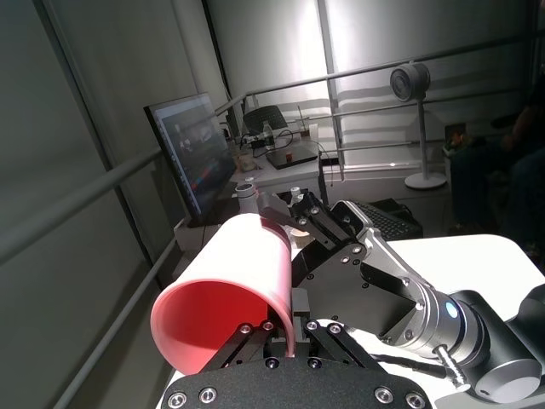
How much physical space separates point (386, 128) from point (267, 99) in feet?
4.062

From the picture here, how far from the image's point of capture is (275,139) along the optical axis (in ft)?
7.544

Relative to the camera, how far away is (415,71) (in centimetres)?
252.8

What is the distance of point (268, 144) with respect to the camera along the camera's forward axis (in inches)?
84.80

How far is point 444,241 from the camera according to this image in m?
0.710

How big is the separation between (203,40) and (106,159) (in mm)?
1995

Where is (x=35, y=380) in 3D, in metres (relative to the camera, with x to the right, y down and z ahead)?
(-0.595, 0.447, 0.839)

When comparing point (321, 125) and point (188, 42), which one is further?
point (321, 125)

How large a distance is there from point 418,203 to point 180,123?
88.34 inches

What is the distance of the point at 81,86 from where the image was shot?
1188mm

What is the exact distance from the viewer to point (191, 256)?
125.5 cm

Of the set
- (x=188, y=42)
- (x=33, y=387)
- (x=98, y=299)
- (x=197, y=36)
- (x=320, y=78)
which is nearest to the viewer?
(x=33, y=387)

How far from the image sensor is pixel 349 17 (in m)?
2.962

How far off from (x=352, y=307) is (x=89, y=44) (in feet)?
4.733

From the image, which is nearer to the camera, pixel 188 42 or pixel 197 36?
pixel 188 42

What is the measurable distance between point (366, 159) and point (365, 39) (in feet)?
3.762

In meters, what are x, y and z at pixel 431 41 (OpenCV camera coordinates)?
(1.411, -1.421, 2.888)

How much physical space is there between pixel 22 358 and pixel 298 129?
2022 millimetres

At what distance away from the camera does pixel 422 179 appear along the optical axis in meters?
3.071

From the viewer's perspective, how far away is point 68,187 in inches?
41.81

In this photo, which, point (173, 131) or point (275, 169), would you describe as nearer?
point (173, 131)

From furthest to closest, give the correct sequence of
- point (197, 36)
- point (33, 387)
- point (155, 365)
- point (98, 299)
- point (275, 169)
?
point (197, 36), point (275, 169), point (155, 365), point (98, 299), point (33, 387)

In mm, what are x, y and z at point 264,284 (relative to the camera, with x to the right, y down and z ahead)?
(-2, 35, 144)
